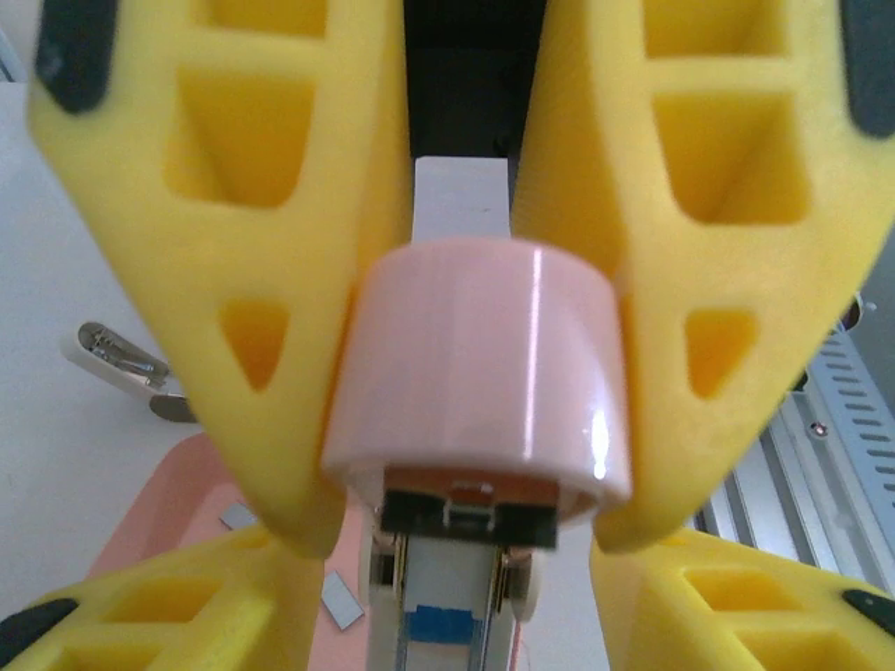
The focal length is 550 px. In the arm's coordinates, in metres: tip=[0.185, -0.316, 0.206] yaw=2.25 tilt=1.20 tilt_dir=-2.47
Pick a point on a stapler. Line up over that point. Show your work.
Stapler: at (476, 369)
Going straight down, the gripper lands: below the picture
Offset right in the picture ≈ 0.000 m
Offset up in the picture ≈ -0.017 m, ignoring height (the point only appears above the landing spot because of the viewpoint)
Picture right, in the arm's axes = (cos(yaw), sin(yaw)) = (cos(2.25), sin(2.25)) = (-0.628, 0.778)
Picture up, in the arm's axes = (-sin(yaw), cos(yaw)) = (-0.778, -0.628)
Move = offset right × picture right + offset up × picture up = 0.000 × (-0.628, 0.778) + (-0.017) × (-0.778, -0.628) = (0.013, 0.011) m
Goal = tip + move = (0.185, -0.316) + (0.013, 0.011) = (0.198, -0.305) m
Length of the move = √(0.013² + 0.011²) = 0.017 m
Lined up before the move (within 0.02 m)? 0.017 < 0.02, so yes
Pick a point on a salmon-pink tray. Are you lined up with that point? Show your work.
Salmon-pink tray: at (169, 489)
Going straight down, the gripper lands: below the picture
Offset right in the picture ≈ -0.140 m
Offset up in the picture ≈ 0.090 m
Picture right, in the arm's axes = (cos(yaw), sin(yaw)) = (cos(2.25), sin(2.25)) = (-0.628, 0.778)
Picture up, in the arm's axes = (-sin(yaw), cos(yaw)) = (-0.778, -0.628)
Move = offset right × picture right + offset up × picture up = -0.140 × (-0.628, 0.778) + 0.090 × (-0.778, -0.628) = (0.018, -0.165) m
Goal = tip + move = (0.185, -0.316) + (0.018, -0.165) = (0.203, -0.481) m
Length of the move = √(0.018² + (-0.165)²) = 0.166 m
Lined up (within 0.02 m)? 0.166 ≥ 0.02, so no
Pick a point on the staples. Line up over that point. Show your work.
Staples: at (339, 603)
Going straight down, the gripper lands: below the picture
Offset right in the picture ≈ -0.055 m
Offset up in the picture ≈ 0.045 m
Picture right, in the arm's axes = (cos(yaw), sin(yaw)) = (cos(2.25), sin(2.25)) = (-0.628, 0.778)
Picture up, in the arm's axes = (-sin(yaw), cos(yaw)) = (-0.778, -0.628)
Move = offset right × picture right + offset up × picture up = -0.055 × (-0.628, 0.778) + 0.045 × (-0.778, -0.628) = (0.000, -0.071) m
Goal = tip + move = (0.185, -0.316) + (0.000, -0.071) = (0.185, -0.387) m
Length of the move = √(0.000² + (-0.071)²) = 0.071 m
Lined up before the move (within 0.02 m)? 0.071 ≥ 0.02, so no
